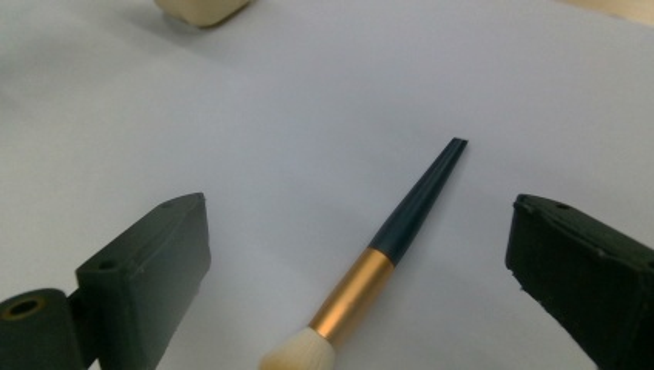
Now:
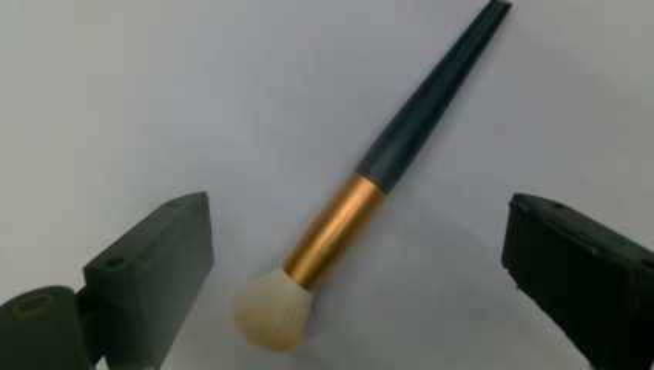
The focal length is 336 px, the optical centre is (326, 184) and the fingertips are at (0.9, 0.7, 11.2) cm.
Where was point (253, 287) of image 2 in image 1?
[281, 346]
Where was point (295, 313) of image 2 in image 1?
[321, 360]
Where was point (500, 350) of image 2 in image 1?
out of view
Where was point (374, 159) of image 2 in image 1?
[382, 238]
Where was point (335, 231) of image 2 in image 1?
[353, 292]
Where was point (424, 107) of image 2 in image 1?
[417, 201]
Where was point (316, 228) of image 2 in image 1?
[337, 293]
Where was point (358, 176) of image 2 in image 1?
[371, 250]
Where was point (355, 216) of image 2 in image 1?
[369, 281]
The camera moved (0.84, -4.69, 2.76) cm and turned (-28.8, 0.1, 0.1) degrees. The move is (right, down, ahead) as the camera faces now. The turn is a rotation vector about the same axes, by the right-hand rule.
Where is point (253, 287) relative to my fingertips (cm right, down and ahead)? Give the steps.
In image 1: (281, 346)
Lens distortion: small
Without the rotation = (281, 346) rotated by (28.8, -0.1, -0.1) degrees = (285, 166)
Parallax in y = 166 − 287 = -121 px
Pixels from centre = 166 − 184 = -18 px
Depth = (focal length × move down − pixels from centre × move ahead) ÷ parallax = (336 × (-4.69) − (-18) × 2.76) ÷ (-121) = (-1575.84 − (-49.68)) ÷ (-121) = -1526.16 ÷ (-121) = 12.6 cm
Right of the camera = (x − centre x) × depth ÷ focal length = (253 − 326) × 12.6 ÷ 336 = -2.7 cm
Down from the camera = (y − centre y) × depth ÷ focal length = (287 − 184) × 12.6 ÷ 336 = 3.9 cm
From the fingertips = (right, down, depth) − fingertips = (-2.7, 3.9, 12.6) − (0.9, 0.7, 11.2) = (-3.6, 3.2, 1.4) cm
Would the fingertips close on that exact spot? no
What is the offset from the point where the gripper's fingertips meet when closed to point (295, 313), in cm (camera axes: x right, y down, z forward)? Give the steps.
In image 1: (321, 360)
Lens distortion: small
Without the rotation = (321, 360) rotated by (28.8, -0.1, -0.1) degrees = (321, 177)
Parallax in y = 177 − 313 = -136 px
Pixels from centre = 177 − 184 = -7 px
Depth = (focal length × move down − pixels from centre × move ahead) ÷ parallax = (336 × (-4.69) − (-7) × 2.76) ÷ (-136) = (-1575.84 − (-19.32)) ÷ (-136) = -1556.52 ÷ (-136) = 11.4 cm
Right of the camera = (x − centre x) × depth ÷ focal length = (295 − 326) × 11.4 ÷ 336 = -1.1 cm
Down from the camera = (y − centre y) × depth ÷ focal length = (313 − 184) × 11.4 ÷ 336 = 4.4 cm
From the fingertips = (right, down, depth) − fingertips = (-1.1, 4.4, 11.4) − (0.9, 0.7, 11.2) = (-2.0, 3.7, 0.2) cm
Would the fingertips close on that exact spot? no
